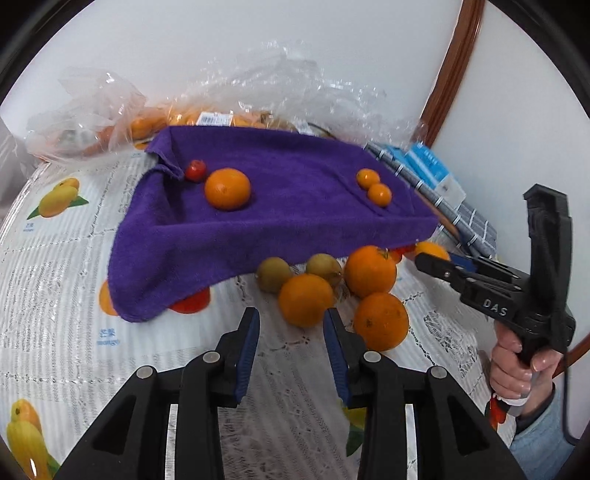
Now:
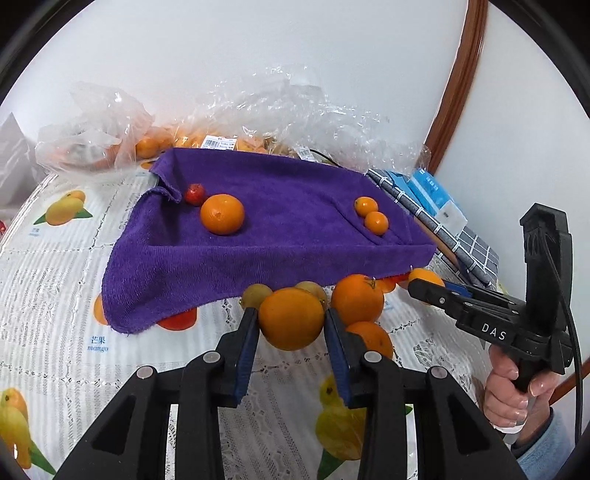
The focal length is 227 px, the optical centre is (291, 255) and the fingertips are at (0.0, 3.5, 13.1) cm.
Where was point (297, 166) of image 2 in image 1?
[297, 139]
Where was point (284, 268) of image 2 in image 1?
[297, 241]
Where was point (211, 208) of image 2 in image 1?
[216, 183]
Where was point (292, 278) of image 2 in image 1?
[306, 251]
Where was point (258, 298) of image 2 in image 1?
[274, 273]
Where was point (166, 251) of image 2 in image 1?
[175, 230]
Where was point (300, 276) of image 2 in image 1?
[313, 248]
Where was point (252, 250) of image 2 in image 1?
[266, 223]
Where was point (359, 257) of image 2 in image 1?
[369, 228]
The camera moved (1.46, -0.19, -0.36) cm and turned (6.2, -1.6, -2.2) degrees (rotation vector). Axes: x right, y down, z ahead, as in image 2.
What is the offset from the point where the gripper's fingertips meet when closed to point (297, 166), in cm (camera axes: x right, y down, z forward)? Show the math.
Match in image 1: (297, 139)
Lens distortion: small
Corrected for the turn = (297, 139) rotated by (-6.2, 1.6, 2.2) degrees = (307, 169)
Disparity in x = 307 - 297 = 10 px
Pixels from centre = 307 - 291 = 16 px
Depth = (focal length · move right - pixels from centre · move ahead) / disparity = (227 · 1.46 - 16 · (-0.36)) / 10 = (331.42 - (-5.76)) / 10 = 337.18 / 10 = 33.7 cm
Right of the camera ≈ 1.1 cm
Down from the camera ≈ -14.1 cm
From the fingertips = (right, down, depth) - fingertips = (1.1, -14.1, 33.7) - (0.0, 3.5, 13.1) = (1.1, -17.6, 20.6) cm
If I closed now, would that point be between the fingertips? no
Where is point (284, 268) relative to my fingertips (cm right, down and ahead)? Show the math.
Match in image 1: (297, 241)
Lens distortion: small
Corrected for the turn = (297, 241) rotated by (-6.2, 1.6, 2.2) degrees = (303, 266)
Disparity in x = 303 - 284 = 19 px
Pixels from centre = 303 - 291 = 12 px
Depth = (focal length · move right - pixels from centre · move ahead) / disparity = (227 · 1.46 - 12 · (-0.36)) / 19 = (331.42 - (-4.32)) / 19 = 335.74 / 19 = 17.7 cm
Right of the camera = (x - centre x) · depth / focal length = (284 - 291) · 17.7 / 227 = -0.5 cm
Down from the camera = (y - centre y) · depth / focal length = (268 - 255) · 17.7 / 227 = 1.0 cm
From the fingertips = (right, down, depth) - fingertips = (-0.5, 1.0, 17.7) - (0.0, 3.5, 13.1) = (-0.5, -2.5, 4.6) cm
If I closed now, would that point be between the fingertips? no
